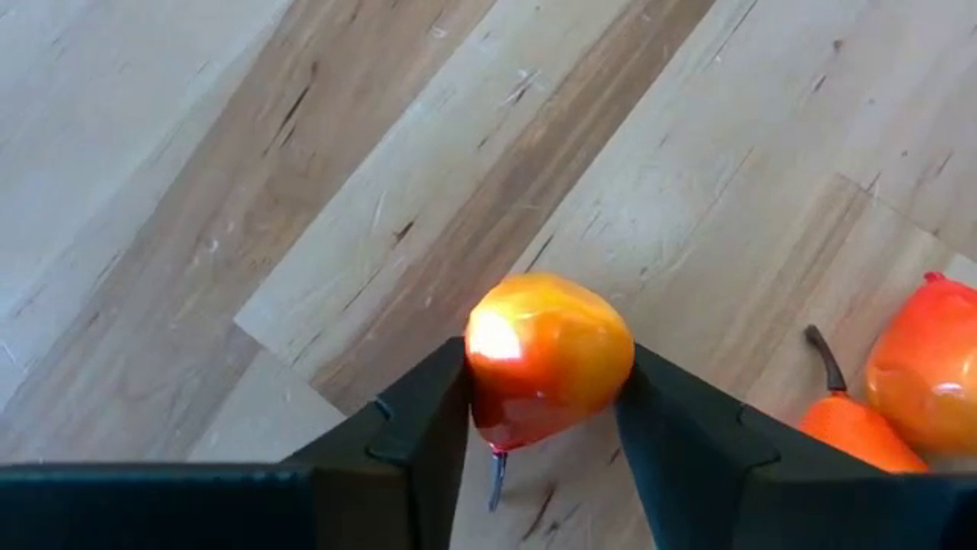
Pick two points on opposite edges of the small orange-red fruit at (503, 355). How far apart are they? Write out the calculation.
Physical span: about 2.7 cm
Opposite edges: (469, 316), (568, 427)
Span in pixels = sqrt((568 - 469)^2 + (427 - 316)^2) = 149 px
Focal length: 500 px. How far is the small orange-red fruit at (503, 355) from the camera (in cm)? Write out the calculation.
Depth = focal length * physical span / span in pixels = 500 * 2.7 / 149 = 9.1 cm
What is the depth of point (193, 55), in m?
0.12
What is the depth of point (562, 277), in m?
0.11
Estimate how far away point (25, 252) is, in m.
0.12
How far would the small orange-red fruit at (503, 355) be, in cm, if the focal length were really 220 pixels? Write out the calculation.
Depth = focal length * physical span / span in pixels = 220 * 2.7 / 149 = 4.0 cm
